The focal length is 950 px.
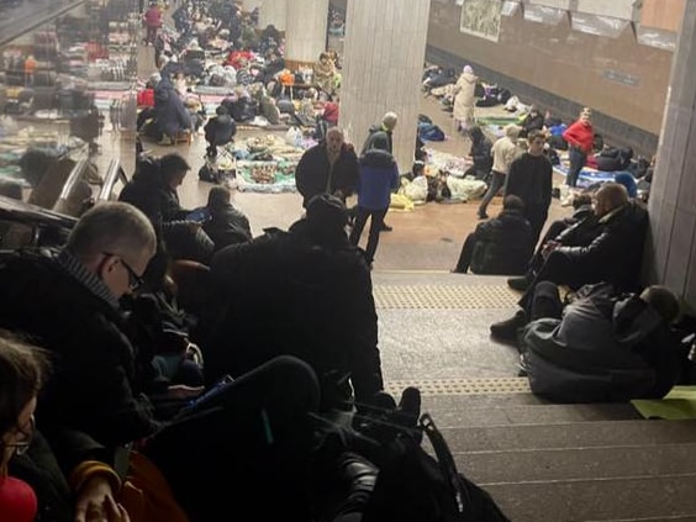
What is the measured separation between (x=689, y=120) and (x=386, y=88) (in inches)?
319

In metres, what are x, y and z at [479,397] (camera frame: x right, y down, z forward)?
(0.75, 0.78, 5.47)

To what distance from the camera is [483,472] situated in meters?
3.94

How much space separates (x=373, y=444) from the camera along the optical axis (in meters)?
2.90

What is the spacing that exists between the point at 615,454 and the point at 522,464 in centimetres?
46

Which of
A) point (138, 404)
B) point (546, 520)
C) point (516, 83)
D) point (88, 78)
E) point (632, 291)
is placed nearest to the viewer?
point (138, 404)

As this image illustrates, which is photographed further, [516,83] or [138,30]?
[516,83]

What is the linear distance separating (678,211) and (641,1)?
13.5 metres

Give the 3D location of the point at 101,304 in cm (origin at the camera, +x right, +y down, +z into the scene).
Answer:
(-66, 12, 256)

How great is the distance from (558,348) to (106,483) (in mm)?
3393

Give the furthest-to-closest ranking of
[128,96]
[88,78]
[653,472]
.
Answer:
[128,96], [88,78], [653,472]

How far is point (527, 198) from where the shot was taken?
915 centimetres

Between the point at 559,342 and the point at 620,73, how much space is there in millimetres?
15683

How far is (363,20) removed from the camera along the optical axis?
14.0m

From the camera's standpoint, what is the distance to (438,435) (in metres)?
2.55

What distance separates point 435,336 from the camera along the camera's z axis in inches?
258

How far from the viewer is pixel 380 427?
116 inches

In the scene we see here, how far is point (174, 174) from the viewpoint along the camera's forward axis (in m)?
6.09

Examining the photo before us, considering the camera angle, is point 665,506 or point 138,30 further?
point 138,30

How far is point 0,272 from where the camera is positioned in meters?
2.51

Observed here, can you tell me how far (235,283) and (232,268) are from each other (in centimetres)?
7

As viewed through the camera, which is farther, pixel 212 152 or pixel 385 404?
pixel 212 152

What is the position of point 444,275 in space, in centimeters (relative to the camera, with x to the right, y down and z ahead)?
(84, 13, 827)
